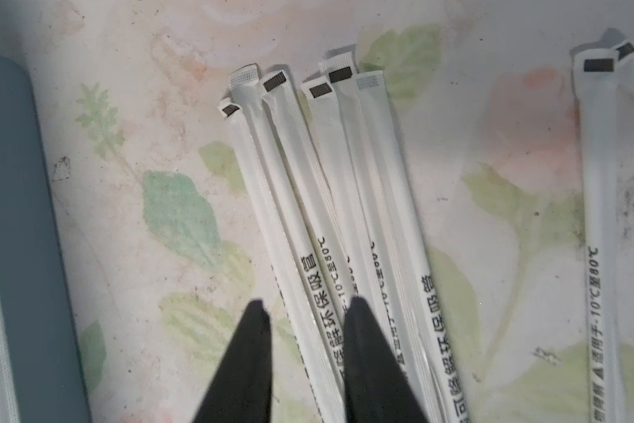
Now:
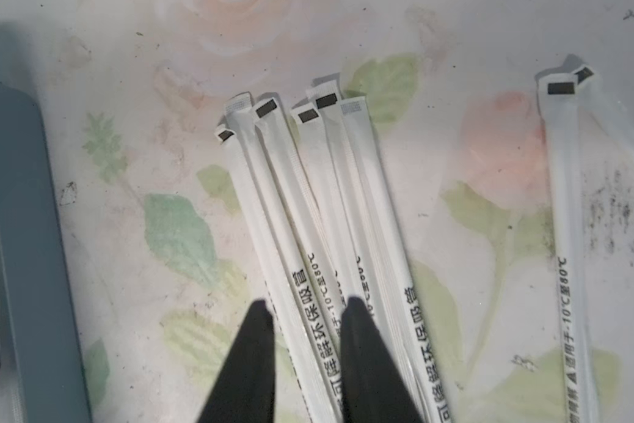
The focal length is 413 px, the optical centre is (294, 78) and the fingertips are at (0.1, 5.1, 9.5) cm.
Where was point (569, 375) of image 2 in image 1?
[596, 370]
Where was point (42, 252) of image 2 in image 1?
[33, 230]
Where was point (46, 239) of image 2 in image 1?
[37, 216]
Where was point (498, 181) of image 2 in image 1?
[525, 164]
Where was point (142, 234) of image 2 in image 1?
[140, 213]
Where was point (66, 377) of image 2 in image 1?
[60, 359]
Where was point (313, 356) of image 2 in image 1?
[321, 345]
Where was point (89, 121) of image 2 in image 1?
[83, 92]
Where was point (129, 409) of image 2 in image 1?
[126, 394]
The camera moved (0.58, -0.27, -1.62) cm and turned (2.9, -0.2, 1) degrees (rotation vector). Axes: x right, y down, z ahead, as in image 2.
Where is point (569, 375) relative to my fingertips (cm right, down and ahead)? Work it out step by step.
Match in image 1: (596, 370)
Lens distortion: small
Corrected for the turn = (596, 370) rotated by (-2.9, 0.2, -1) degrees = (615, 398)
Shift in x = 615 - 569 = 46 px
Pixels from centre = 615 - 294 = 321 px
Depth = (focal length * move right - pixels from centre * move ahead) / shift = (413 * 0.58 - 321 * (-1.62)) / 46 = (239.54 - (-520.02)) / 46 = 759.56 / 46 = 16.5 cm
Right of the camera ~ 11.0 cm
Down from the camera ~ 11.1 cm
Offset = (right, down, depth) - fingertips = (11.0, 11.1, 16.5) - (0.1, 5.1, 9.5) = (10.9, 6.0, 7.0) cm
Would the fingertips close on that exact spot? no
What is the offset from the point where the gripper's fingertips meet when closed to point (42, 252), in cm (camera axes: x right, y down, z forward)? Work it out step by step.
Match in image 1: (33, 230)
Lens distortion: small
Corrected for the turn = (33, 230) rotated by (-2.9, 0.2, -1) degrees = (33, 258)
Shift in x = 33 - 42 = -9 px, too small to triangulate
Depth ~ 20.3 cm
Right of the camera ~ -12.5 cm
Down from the camera ~ 8.0 cm
Offset = (right, down, depth) - fingertips = (-12.5, 8.0, 20.3) - (0.1, 5.1, 9.5) = (-12.6, 2.9, 10.8) cm
Would the fingertips close on that exact spot? no
